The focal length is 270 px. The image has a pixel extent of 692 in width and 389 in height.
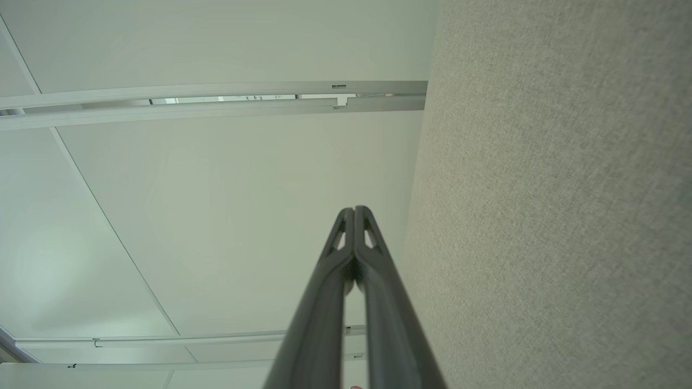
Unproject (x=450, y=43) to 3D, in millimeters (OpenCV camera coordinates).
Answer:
(116, -167, 295)

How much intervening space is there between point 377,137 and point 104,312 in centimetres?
123.6

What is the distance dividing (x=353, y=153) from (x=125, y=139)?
23.71 inches

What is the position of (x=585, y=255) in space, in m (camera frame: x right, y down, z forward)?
(0.128, 0.034, 0.139)

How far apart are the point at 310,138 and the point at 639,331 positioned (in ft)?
2.289

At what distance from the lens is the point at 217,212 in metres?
0.822

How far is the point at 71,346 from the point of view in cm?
109.3

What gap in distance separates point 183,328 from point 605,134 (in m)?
1.405

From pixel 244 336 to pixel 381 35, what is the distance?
4.066ft

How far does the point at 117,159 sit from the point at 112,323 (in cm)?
78.8

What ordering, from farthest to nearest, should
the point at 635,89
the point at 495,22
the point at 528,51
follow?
the point at 495,22 → the point at 528,51 → the point at 635,89

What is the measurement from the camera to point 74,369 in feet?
3.864

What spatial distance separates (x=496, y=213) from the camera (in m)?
0.212

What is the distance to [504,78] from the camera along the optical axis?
0.651 feet

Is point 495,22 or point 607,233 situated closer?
point 607,233

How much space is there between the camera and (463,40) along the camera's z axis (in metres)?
0.261

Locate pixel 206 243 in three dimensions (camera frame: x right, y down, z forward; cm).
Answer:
(-46.1, 16.8, 87.6)

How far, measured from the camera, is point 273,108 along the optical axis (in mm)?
682

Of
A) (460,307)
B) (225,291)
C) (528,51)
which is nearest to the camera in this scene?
(528,51)

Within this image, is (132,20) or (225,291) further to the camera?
(225,291)

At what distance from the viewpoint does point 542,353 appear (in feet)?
0.561

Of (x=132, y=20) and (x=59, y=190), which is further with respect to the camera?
(x=59, y=190)

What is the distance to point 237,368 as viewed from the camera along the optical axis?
117.2 centimetres
